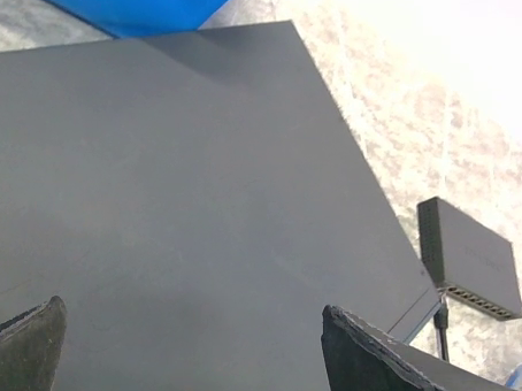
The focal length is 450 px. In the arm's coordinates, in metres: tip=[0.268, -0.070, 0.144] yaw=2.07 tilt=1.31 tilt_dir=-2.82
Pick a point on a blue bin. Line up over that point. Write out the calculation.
Blue bin: pixel (125, 8)
Going straight down, the gripper lands at: (94, 352)
Gap right in the picture ≈ -0.004 m
Gap up in the picture ≈ 0.233 m
Picture right, in the arm's axes = (cos(yaw), sin(yaw)) = (cos(2.07), sin(2.07)) = (-0.479, 0.878)
Picture up, in the arm's axes = (-sin(yaw), cos(yaw)) = (-0.878, -0.479)
Move = gap right · picture right + gap up · picture up = -0.004 · (-0.479, 0.878) + 0.233 · (-0.878, -0.479) = (-0.203, -0.115) m
Target = tip + move = (0.268, -0.070) + (-0.203, -0.115) = (0.065, -0.185) m
Distance to move = √((-0.203)² + (-0.115)²) = 0.233 m
Lined up already (within 0.02 m)? 0.233 ≥ 0.02, so no
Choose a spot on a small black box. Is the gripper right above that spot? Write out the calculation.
Small black box: pixel (468, 259)
Going straight down, the gripper lands at: (94, 352)
Gap right in the picture ≈ 0.411 m
Gap up in the picture ≈ 0.145 m
Picture right, in the arm's axes = (cos(yaw), sin(yaw)) = (cos(2.07), sin(2.07)) = (-0.479, 0.878)
Picture up, in the arm's axes = (-sin(yaw), cos(yaw)) = (-0.878, -0.479)
Move = gap right · picture right + gap up · picture up = 0.411 · (-0.479, 0.878) + 0.145 · (-0.878, -0.479) = (-0.324, 0.291) m
Target = tip + move = (0.268, -0.070) + (-0.324, 0.291) = (-0.056, 0.221) m
Distance to move = √((-0.324)² + 0.291²) = 0.435 m
Lined up (within 0.02 m)? 0.435 ≥ 0.02, so no
